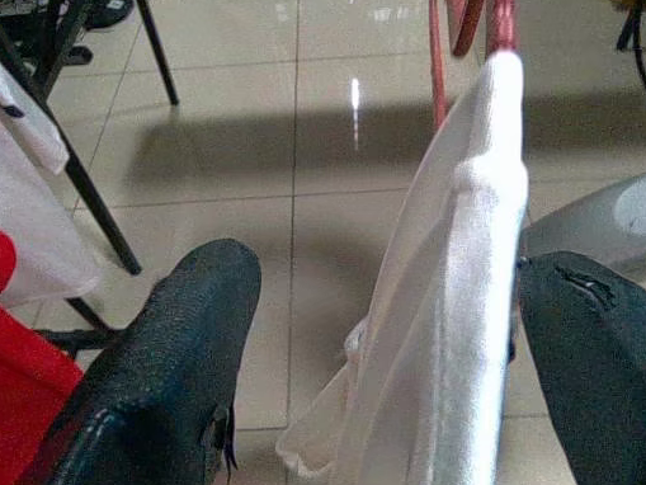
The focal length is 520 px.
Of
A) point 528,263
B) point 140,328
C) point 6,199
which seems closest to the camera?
point 140,328

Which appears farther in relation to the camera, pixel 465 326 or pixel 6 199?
pixel 6 199

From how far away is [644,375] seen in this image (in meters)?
0.06

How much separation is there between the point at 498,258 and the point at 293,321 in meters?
0.95

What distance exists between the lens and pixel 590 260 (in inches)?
3.37

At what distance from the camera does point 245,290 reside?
9.7 centimetres

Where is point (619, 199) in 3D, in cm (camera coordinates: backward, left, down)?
(-34.5, -20.5, -2.9)

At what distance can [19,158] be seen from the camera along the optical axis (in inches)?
24.90

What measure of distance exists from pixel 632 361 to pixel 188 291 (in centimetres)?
6.1

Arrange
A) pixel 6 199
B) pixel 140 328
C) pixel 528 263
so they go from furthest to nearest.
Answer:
pixel 6 199 > pixel 528 263 > pixel 140 328

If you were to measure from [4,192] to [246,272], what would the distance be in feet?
2.19

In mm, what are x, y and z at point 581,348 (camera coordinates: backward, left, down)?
(-76, -39, 16)

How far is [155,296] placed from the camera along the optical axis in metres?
0.08

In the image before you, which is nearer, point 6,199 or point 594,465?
point 594,465

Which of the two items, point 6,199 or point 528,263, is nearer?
point 528,263

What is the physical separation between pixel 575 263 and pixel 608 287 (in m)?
0.01

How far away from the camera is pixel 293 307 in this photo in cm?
104.1

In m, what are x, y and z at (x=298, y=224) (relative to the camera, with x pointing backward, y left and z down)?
(-1.166, 0.054, -0.040)

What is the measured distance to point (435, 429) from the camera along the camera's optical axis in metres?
0.08

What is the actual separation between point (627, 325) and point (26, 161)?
71.3 centimetres

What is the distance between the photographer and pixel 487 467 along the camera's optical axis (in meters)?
0.08

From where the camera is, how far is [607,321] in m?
0.07

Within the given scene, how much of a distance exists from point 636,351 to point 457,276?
30mm
